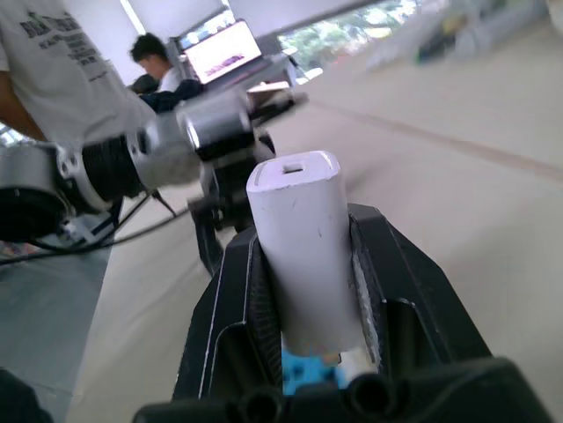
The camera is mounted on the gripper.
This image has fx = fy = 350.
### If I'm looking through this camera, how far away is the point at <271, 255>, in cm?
Roughly 7.9 cm.

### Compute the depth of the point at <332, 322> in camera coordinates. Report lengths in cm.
About 8.1 cm from the camera.

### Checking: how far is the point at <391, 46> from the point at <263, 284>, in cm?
My estimate is 59.7 cm.

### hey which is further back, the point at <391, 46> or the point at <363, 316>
The farther one is the point at <391, 46>.

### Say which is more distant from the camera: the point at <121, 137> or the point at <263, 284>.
The point at <121, 137> is the farther one.

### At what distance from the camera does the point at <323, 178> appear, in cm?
Somewhere near 7.4 cm.

